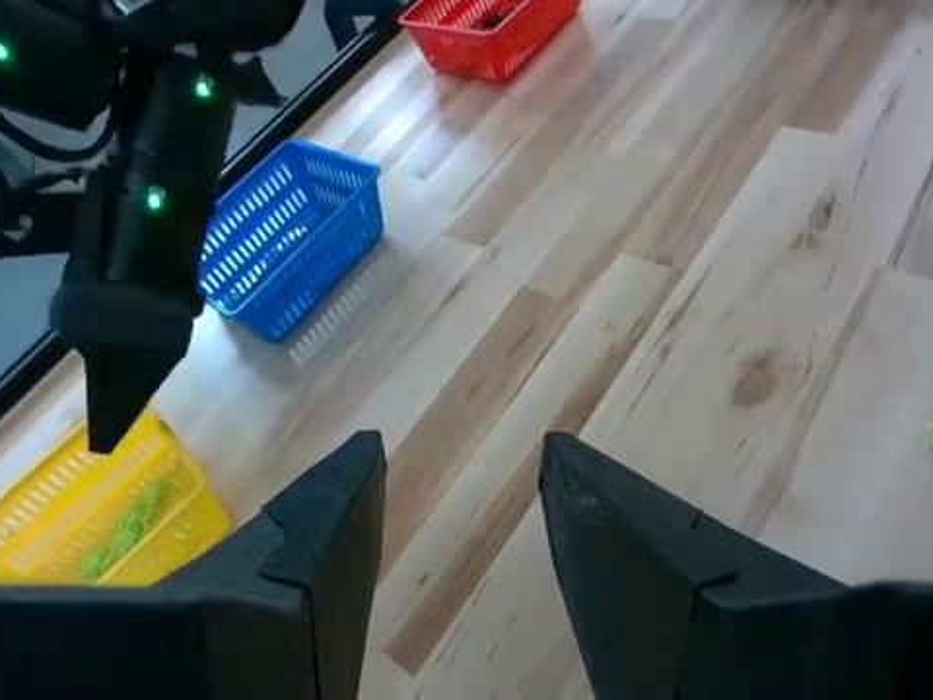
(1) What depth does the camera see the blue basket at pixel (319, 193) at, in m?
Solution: 0.524 m
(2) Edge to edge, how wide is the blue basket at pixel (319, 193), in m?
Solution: 0.164 m
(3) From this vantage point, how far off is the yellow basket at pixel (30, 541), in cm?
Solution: 39.6 cm
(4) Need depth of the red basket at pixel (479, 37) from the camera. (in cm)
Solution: 52.4 cm
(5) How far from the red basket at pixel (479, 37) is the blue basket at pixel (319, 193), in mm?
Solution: 186 mm
